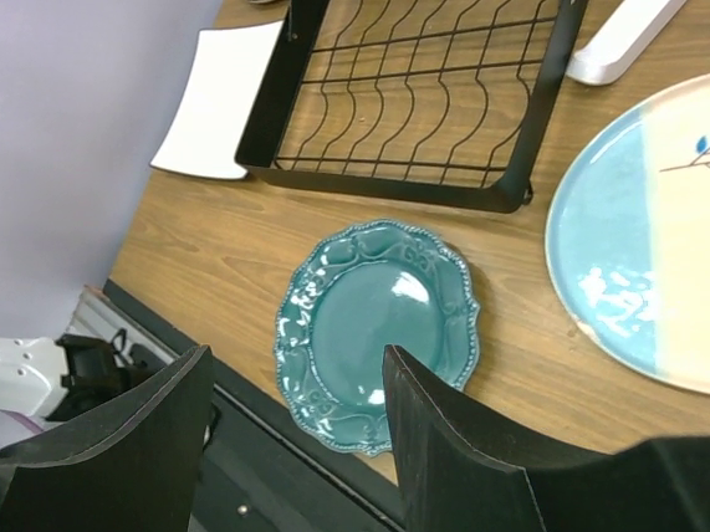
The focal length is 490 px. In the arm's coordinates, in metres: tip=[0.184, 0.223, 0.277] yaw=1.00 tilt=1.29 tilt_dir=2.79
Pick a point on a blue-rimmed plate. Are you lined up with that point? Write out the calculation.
Blue-rimmed plate: pixel (382, 284)
Spot straight below the gripper: (526, 416)
Offset right in the image ≈ -0.104 m
Offset up in the image ≈ 0.122 m
Image right, in the arm's axes = (cos(yaw), sin(yaw)) = (cos(1.00), sin(1.00)) = (0.540, 0.841)
Image up, in the arm's axes = (-sin(yaw), cos(yaw)) = (-0.841, 0.540)
Move = offset right × image right + offset up × image up = -0.104 × (0.540, 0.841) + 0.122 × (-0.841, 0.540) = (-0.159, -0.022) m
Goal = tip + move = (0.184, 0.223) + (-0.159, -0.022) = (0.025, 0.201) m
Distance to move = √((-0.159)² + (-0.022)²) = 0.161 m
Lined up (within 0.02 m)? 0.161 ≥ 0.02, so no
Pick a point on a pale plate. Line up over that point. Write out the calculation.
Pale plate: pixel (628, 223)
Spot straight below the gripper: (526, 416)
Offset right in the image ≈ 0.088 m
Offset up in the image ≈ 0.121 m
Image right, in the arm's axes = (cos(yaw), sin(yaw)) = (cos(1.00), sin(1.00)) = (0.540, 0.841)
Image up, in the arm's axes = (-sin(yaw), cos(yaw)) = (-0.841, 0.540)
Move = offset right × image right + offset up × image up = 0.088 × (0.540, 0.841) + 0.121 × (-0.841, 0.540) = (-0.054, 0.139) m
Goal = tip + move = (0.184, 0.223) + (-0.054, 0.139) = (0.130, 0.362) m
Distance to move = √((-0.054)² + 0.139²) = 0.149 m
Already lined up (within 0.02 m)? 0.149 ≥ 0.02, so no
